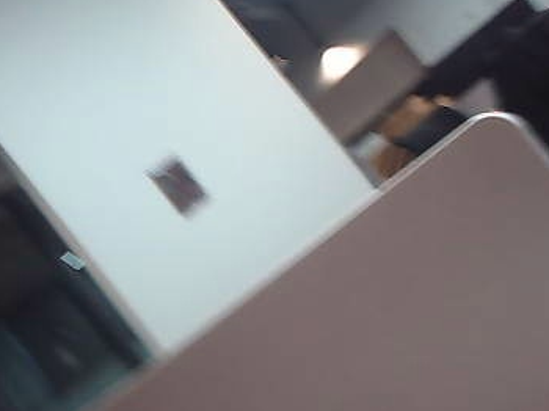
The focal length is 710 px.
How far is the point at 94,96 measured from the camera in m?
2.603

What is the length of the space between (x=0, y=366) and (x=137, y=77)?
276.6 centimetres

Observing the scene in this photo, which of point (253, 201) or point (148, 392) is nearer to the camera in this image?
point (148, 392)

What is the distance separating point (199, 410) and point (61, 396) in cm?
390.0

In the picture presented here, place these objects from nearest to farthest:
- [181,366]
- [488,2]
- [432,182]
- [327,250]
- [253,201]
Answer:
1. [432,182]
2. [327,250]
3. [181,366]
4. [253,201]
5. [488,2]

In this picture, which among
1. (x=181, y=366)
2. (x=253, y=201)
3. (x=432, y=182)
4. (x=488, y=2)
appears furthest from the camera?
(x=488, y=2)

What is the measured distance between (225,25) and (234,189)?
2.009ft

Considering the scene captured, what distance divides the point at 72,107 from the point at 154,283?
72.0cm

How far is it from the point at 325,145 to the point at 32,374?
117.00 inches

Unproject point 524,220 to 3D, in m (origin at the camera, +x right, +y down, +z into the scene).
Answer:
(0.252, 0.015, 0.729)

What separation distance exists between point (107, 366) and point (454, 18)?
10.312ft

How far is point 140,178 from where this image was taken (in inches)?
100.11

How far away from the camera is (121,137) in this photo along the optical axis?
2572mm

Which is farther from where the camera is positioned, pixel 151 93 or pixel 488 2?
pixel 488 2

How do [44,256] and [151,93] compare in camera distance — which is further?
[44,256]

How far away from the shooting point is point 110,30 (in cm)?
264.1

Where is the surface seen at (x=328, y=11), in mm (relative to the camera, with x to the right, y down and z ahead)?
(365, -1312, 4841)

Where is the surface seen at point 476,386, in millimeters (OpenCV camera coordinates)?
(223, 201, 800)

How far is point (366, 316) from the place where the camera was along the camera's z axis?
826mm

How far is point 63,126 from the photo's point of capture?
102.02 inches

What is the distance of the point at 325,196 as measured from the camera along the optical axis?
2.501m

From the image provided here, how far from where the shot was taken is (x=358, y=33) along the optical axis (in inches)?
189.22

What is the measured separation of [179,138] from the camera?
8.396 ft
